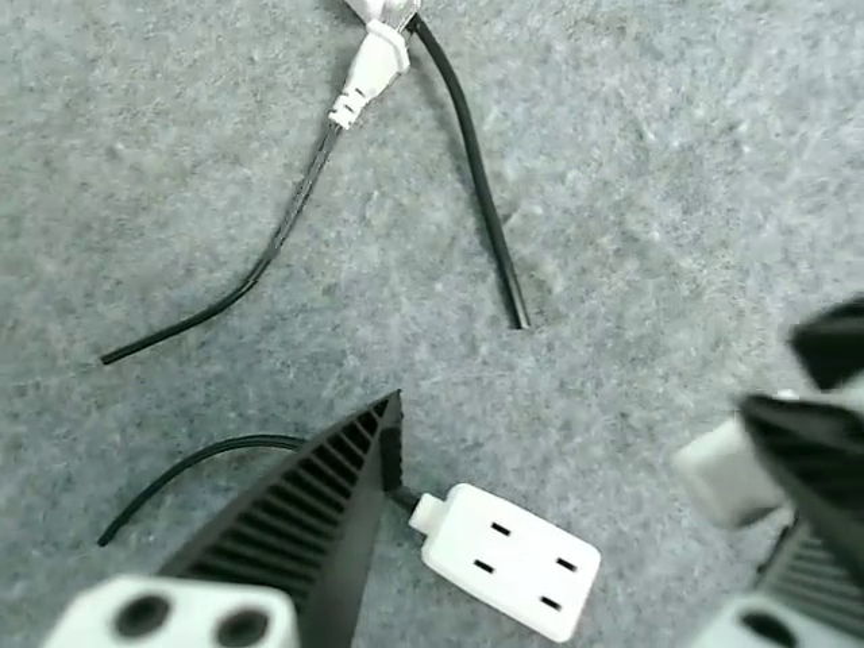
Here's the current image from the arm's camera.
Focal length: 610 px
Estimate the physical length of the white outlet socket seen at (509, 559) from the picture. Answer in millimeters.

Approximately 56 mm.

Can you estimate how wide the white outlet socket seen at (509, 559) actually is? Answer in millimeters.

Approximately 29 mm.

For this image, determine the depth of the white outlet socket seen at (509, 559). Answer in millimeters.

Approximately 180 mm.

